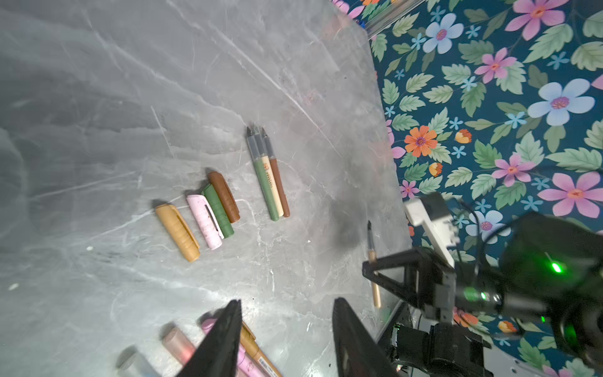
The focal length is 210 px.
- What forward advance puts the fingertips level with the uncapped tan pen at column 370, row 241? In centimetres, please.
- approximately 23.3 centimetres
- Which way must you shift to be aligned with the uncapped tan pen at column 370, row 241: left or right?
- right
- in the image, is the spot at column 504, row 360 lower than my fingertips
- yes
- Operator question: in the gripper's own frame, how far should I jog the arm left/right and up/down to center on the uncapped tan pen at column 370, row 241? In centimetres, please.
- right: 14.7 centimetres, down: 15.4 centimetres
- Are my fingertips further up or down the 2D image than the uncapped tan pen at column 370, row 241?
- down
